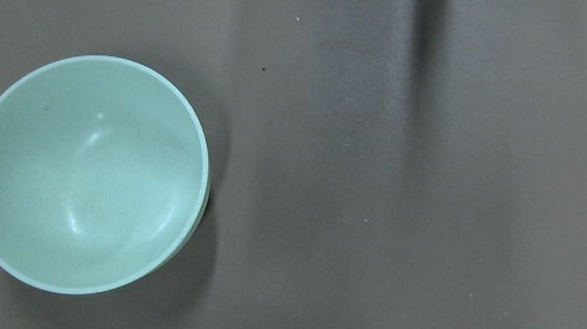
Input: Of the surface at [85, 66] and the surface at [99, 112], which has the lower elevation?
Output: surface at [99, 112]
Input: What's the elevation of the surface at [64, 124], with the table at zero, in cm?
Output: 2.1
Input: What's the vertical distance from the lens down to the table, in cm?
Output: 34.7
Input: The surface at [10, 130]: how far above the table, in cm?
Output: 4.0
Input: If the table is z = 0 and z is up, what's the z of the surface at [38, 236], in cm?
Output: 2.1
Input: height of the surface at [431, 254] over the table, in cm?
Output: 0.0
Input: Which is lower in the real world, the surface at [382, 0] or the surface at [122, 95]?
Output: surface at [382, 0]
